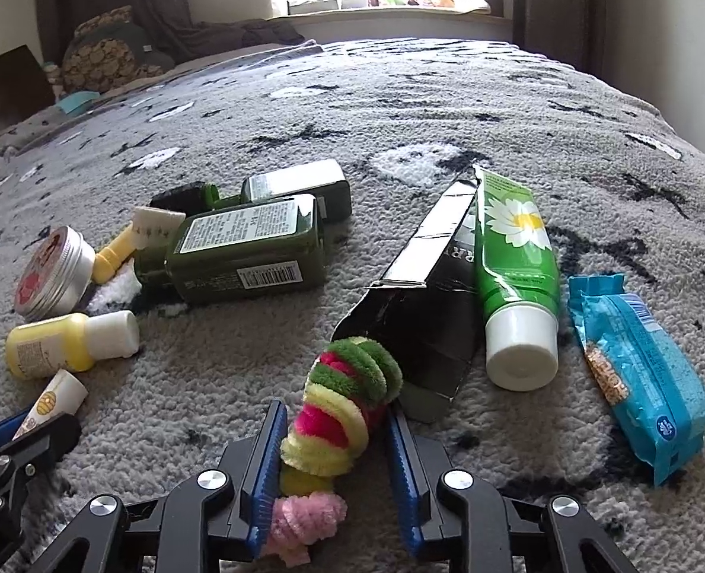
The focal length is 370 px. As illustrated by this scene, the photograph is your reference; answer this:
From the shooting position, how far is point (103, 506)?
55 mm

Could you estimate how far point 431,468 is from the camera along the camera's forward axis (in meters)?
0.081

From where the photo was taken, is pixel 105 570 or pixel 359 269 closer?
pixel 105 570

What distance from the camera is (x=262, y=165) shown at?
28.1 cm

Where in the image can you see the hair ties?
(332, 426)

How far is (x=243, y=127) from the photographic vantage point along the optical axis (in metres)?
0.370

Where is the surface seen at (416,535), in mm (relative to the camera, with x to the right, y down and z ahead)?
(14, 51, 62)

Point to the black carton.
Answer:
(421, 337)

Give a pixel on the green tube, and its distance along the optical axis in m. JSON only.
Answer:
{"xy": [516, 289], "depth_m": 0.129}

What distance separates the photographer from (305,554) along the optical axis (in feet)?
0.267

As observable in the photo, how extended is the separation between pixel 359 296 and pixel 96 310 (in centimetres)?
15.3

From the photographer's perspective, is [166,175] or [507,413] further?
[166,175]

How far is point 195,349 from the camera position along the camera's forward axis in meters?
0.151

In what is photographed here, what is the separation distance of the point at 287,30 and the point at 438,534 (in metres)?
1.626

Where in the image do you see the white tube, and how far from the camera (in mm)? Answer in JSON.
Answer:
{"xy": [56, 399], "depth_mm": 116}

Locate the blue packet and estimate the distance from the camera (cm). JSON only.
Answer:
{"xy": [640, 372], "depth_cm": 10.2}

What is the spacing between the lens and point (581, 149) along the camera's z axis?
278 millimetres

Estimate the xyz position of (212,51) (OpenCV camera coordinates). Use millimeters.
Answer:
(-552, -995, 1208)

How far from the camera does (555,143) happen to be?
0.284 metres

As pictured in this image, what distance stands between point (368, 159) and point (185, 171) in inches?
6.68

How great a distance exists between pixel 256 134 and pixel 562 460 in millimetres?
363

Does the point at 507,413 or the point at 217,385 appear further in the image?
the point at 217,385
